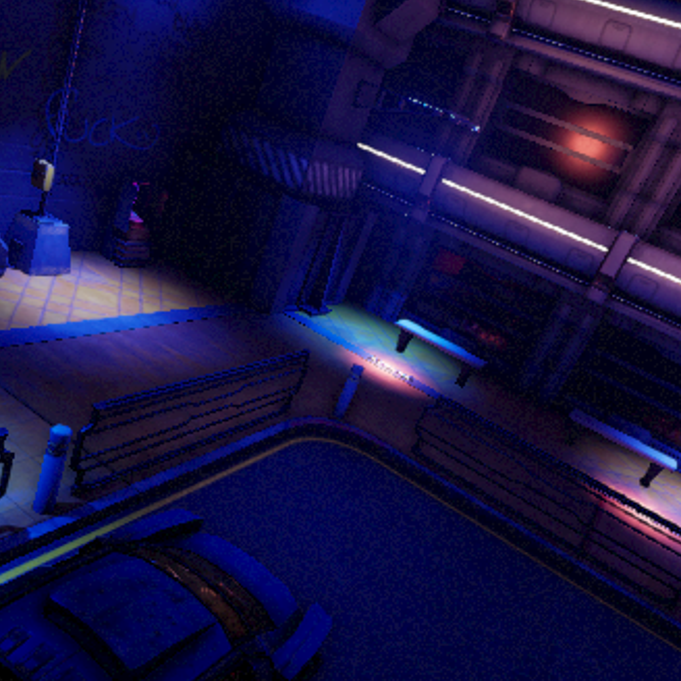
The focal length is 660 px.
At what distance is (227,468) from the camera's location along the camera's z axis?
9.74 m

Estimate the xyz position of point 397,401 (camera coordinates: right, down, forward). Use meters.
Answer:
(1.18, 1.38, 14.36)

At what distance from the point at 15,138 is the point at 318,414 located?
789 cm

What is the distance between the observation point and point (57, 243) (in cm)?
1342

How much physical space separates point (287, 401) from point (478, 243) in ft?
28.7

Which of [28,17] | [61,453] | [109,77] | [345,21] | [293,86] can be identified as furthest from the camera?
[293,86]

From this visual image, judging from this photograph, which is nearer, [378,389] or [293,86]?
[378,389]

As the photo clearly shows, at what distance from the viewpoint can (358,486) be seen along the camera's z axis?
1072 centimetres

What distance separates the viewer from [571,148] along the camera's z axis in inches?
707

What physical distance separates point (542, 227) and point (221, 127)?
8.62m

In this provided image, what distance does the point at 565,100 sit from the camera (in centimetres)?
1790

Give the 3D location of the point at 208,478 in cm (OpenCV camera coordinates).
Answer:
(-192, 201, 929)

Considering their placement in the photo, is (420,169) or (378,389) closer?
(378,389)

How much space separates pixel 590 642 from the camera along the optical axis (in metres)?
9.19

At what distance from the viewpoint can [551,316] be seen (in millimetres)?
18195

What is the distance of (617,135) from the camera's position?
17458mm

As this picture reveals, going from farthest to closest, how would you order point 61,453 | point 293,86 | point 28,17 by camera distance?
point 293,86 > point 28,17 > point 61,453

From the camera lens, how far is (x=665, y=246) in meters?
17.0

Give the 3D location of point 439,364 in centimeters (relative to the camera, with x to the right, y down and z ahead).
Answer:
(258, 72, 1803)

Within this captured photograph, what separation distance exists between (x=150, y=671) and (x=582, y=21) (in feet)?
55.5

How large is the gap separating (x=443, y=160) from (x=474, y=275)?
3295mm

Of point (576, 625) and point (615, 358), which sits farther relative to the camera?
point (615, 358)

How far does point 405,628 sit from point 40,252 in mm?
10038
